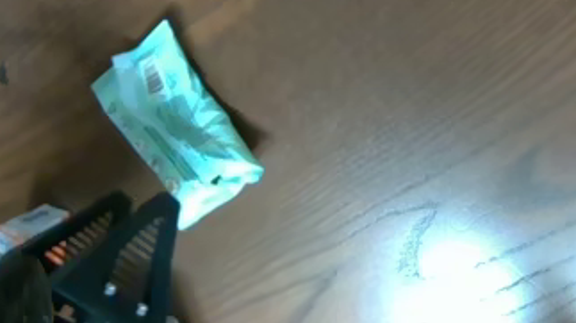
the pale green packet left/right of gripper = left
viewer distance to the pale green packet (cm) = 39.8
